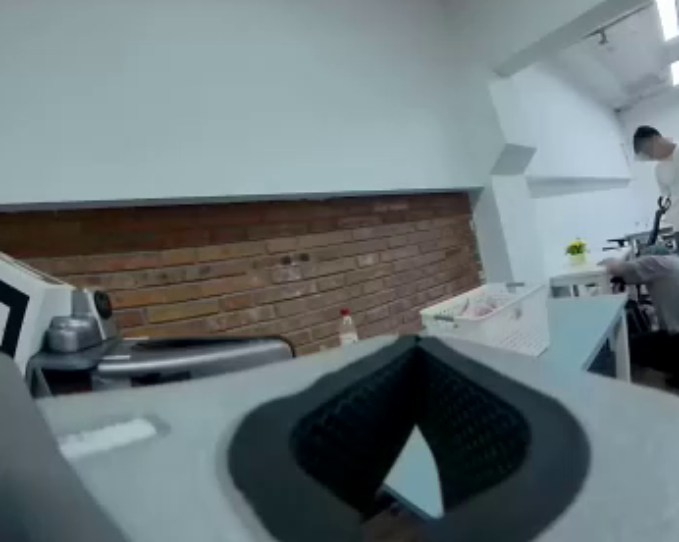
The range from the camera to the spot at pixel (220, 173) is 0.929 meters.
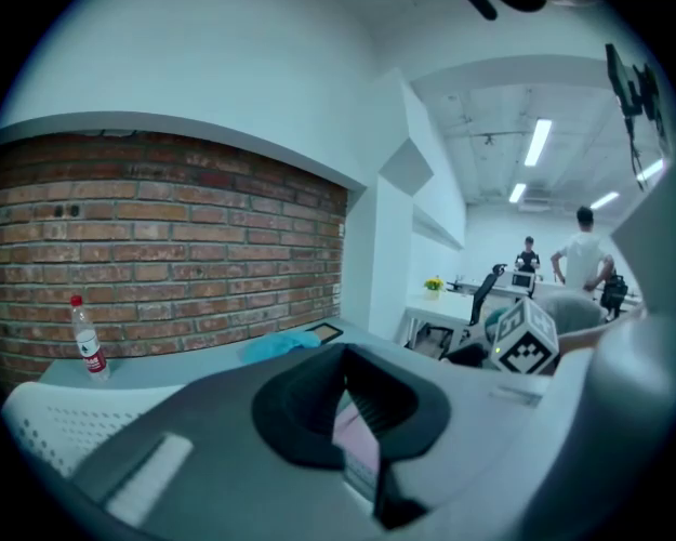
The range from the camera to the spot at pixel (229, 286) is 0.498 meters.
